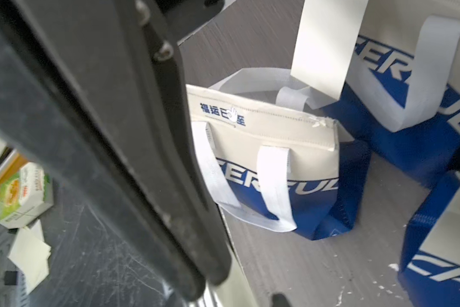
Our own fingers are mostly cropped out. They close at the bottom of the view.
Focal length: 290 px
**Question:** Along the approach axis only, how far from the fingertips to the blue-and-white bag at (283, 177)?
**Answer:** Approximately 13.6 cm.

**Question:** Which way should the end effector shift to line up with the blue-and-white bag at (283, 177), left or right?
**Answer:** That's right.

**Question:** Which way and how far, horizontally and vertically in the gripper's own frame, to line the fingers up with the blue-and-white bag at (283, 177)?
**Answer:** Move the gripper 3.7 cm to the right and 4.2 cm down.

